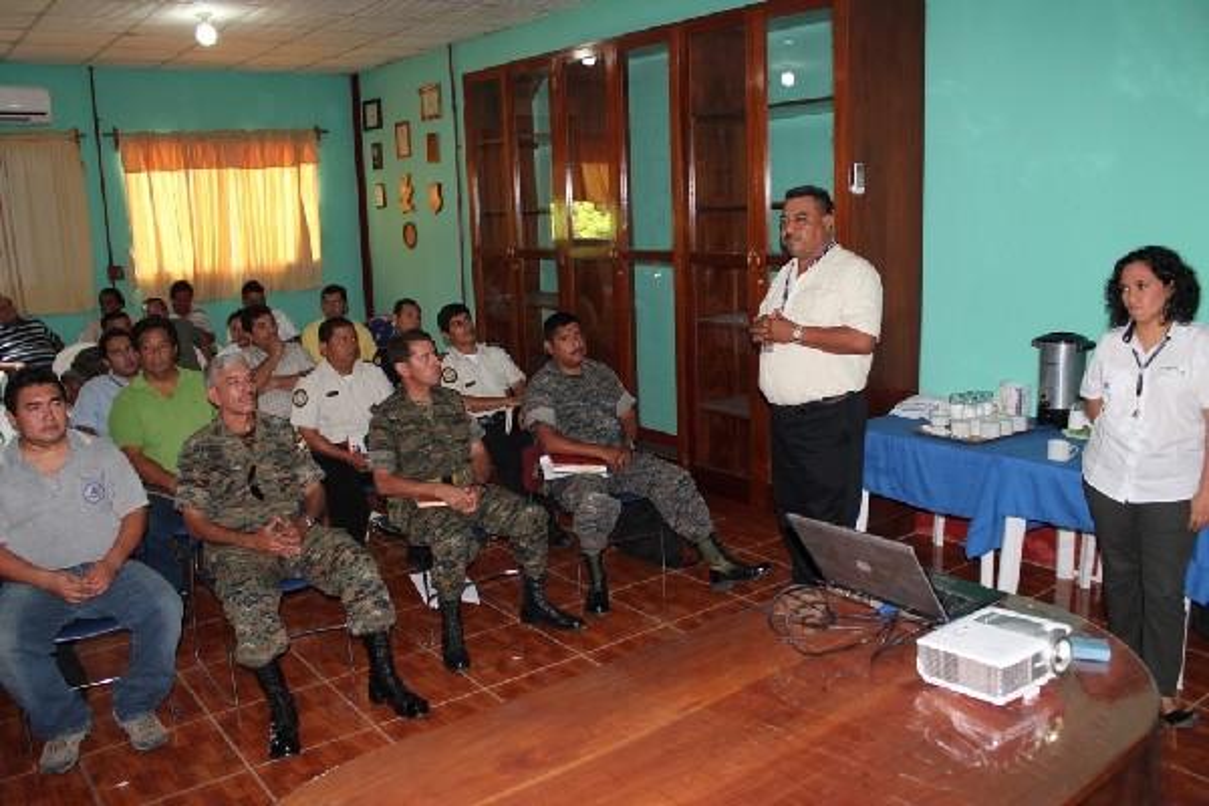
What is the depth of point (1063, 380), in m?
4.078
